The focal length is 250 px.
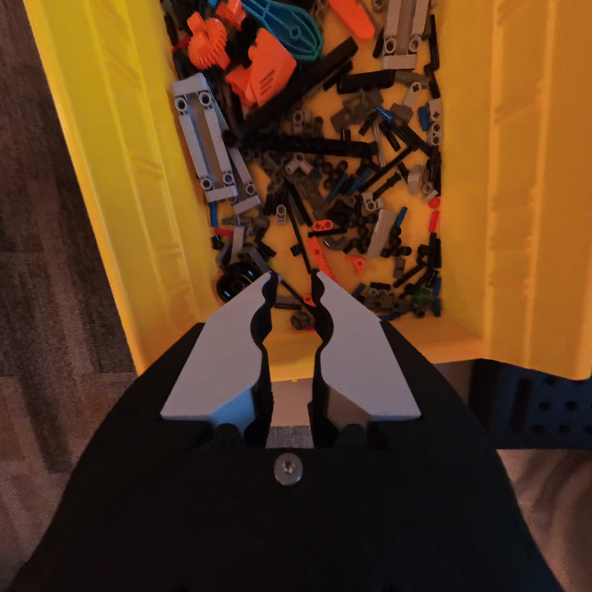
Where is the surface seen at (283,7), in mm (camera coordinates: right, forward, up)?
(-8, 156, 181)

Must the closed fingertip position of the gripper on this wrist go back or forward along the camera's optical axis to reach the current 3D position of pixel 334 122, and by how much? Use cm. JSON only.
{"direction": "forward", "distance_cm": 2.8}

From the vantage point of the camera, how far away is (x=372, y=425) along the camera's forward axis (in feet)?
0.206

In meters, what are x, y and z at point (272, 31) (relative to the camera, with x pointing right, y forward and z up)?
(-0.015, 0.159, 0.169)

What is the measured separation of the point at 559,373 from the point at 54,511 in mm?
1964

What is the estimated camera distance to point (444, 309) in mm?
207

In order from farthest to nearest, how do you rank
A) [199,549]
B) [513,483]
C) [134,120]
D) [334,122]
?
[513,483] > [334,122] > [134,120] > [199,549]

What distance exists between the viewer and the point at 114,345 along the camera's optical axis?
1005 mm

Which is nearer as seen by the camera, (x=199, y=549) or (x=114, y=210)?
(x=199, y=549)

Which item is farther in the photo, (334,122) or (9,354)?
(9,354)

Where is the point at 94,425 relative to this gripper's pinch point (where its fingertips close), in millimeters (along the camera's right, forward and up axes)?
(-883, 937, -583)

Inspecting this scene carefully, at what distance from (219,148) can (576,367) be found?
23.6 cm

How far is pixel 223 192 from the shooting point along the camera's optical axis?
0.180 meters

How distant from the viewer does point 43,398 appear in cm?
106.1

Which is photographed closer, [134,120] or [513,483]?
[134,120]

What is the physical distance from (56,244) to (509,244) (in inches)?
50.26

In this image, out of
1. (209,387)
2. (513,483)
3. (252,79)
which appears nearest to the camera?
(209,387)

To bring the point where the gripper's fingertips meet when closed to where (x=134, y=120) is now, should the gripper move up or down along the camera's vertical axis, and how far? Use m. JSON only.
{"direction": "up", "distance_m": 0.079}

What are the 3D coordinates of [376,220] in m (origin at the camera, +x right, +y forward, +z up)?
(0.063, 0.194, 0.059)

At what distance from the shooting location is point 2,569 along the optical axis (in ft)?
4.264

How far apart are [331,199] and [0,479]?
195.4 cm

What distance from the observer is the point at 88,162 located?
10.3cm

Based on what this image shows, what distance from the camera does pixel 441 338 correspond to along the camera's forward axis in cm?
17.7

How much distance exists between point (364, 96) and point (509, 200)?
0.382 ft

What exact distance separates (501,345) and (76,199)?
1.219 m

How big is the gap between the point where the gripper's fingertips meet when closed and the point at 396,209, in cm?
10.7

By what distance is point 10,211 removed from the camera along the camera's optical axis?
89.0cm
